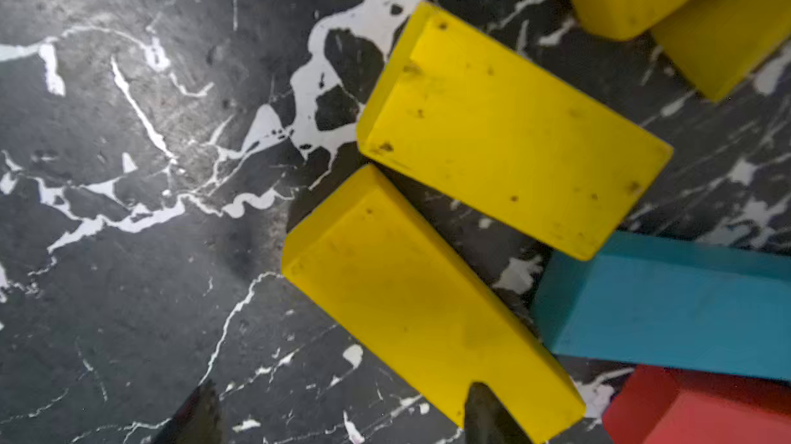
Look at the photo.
If this image were shown on a transparent display and viewed from its front, is the yellow bar seen at (x=413, y=297) to the left or right of the teal bar seen at (x=717, y=303)?
Answer: Left.
Slicing the image top to bottom at a point between the teal bar seen at (x=717, y=303) and the yellow bar seen at (x=413, y=297), would the teal bar seen at (x=717, y=303) be in the left or right half?
Answer: Right.
